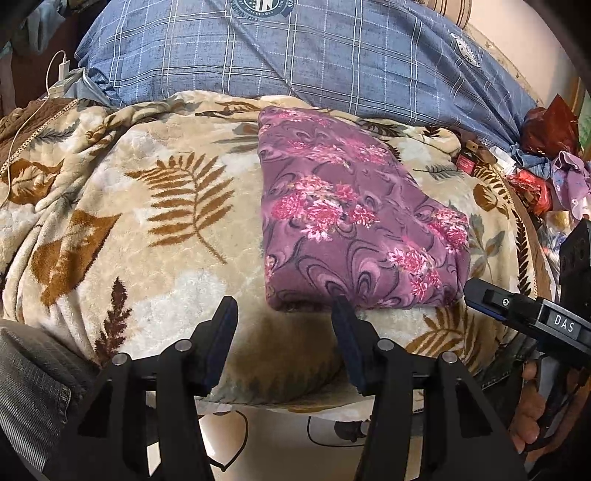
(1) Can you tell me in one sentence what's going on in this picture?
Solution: A folded purple floral cloth lies on a cream leaf-patterned blanket, with a blue checked cloth behind it, black gripper fingers in front and a hand holding a black device at the right.
(2) Who is nearer to the camera, the spot at pixel (348,164) or the spot at pixel (416,378)? Tell me briefly.
Solution: The spot at pixel (416,378), it seems.
(3) I'd like the distance from the camera to the cream leaf-patterned blanket @ (167,259). Report lengths in inches. Tell me briefly.
Solution: Around 7.6 inches.
(4) What's the camera's distance to the spot at pixel (463,263) in inches? Answer in a sentence.
Solution: I'd say 6.8 inches.
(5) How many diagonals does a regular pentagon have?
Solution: A regular pentagon has five diagonals.
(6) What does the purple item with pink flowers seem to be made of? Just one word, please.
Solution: Fabric
(7) Is the blue checked quilt @ (295,59) farther from the camera than the spot at pixel (389,195), or is it the other way around? Answer in a sentence.
Solution: The farther one is the blue checked quilt @ (295,59).
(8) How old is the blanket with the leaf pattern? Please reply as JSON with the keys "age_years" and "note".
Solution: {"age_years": null, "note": "The blanket's age can't be told from the photo."}
